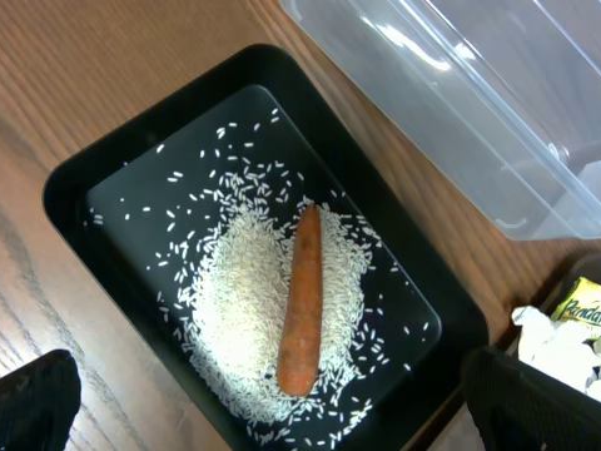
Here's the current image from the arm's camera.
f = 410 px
- depth of the surface at column 574, row 406: 67 millimetres
- depth of the surface at column 599, row 326: 349 millimetres
- depth of the surface at column 544, row 87: 395 millimetres
- depth of the surface at column 82, row 348: 251 millimetres
- depth of the surface at column 579, row 242: 388 millimetres
- depth of the surface at column 495, row 45: 383 millimetres
- the surface at column 281, row 60 camera range: 280 millimetres
